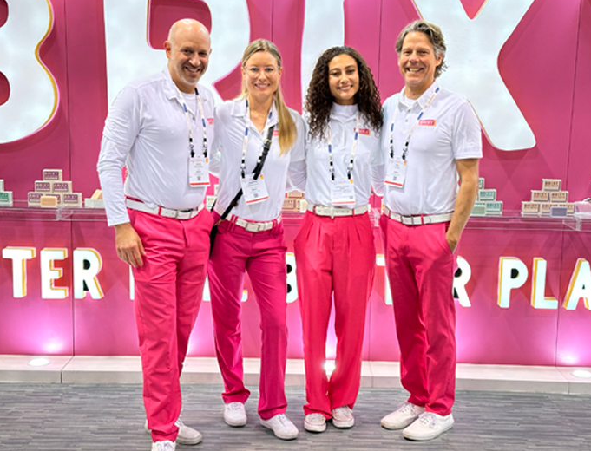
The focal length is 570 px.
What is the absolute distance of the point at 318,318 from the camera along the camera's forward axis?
116 inches

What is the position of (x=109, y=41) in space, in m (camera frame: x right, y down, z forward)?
(-1.16, -1.15, 3.56)

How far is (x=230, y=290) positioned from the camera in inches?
115

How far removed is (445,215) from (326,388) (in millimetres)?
1125

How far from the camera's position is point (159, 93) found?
2571 mm

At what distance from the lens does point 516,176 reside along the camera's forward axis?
3.65 metres

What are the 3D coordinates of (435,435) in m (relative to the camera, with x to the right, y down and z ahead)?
(0.72, 1.09, 2.95)

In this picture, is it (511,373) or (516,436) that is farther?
(511,373)

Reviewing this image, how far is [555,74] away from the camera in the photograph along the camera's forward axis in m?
3.58

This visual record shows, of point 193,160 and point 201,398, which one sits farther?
point 201,398

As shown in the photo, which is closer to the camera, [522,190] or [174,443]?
[174,443]

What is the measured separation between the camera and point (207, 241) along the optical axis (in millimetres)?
2744

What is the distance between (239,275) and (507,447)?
160 cm

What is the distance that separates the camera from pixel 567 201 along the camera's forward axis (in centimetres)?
364

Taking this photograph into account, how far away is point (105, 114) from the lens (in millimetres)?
3649

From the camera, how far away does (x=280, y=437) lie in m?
2.91

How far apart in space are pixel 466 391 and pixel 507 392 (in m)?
0.25

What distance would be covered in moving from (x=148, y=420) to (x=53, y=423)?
0.74 meters

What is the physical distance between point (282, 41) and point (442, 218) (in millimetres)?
1556

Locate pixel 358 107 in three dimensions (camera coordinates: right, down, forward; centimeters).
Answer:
(32, -60, 291)

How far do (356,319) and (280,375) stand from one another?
489 mm
